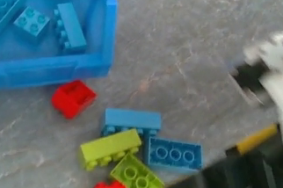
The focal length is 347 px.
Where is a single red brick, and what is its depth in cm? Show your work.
Location: (74, 98)
Opposite edges: (59, 85), (84, 109)
Span in pixels = sqrt((84 - 59)**2 + (109 - 85)**2) = 35 px
Actual span ~ 3.8 cm
Depth = focal length * actual span / span in pixels = 347 * 3.8 / 35 = 37.7 cm
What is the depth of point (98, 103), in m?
0.414
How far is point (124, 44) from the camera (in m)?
0.462
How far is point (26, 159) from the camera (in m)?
0.364
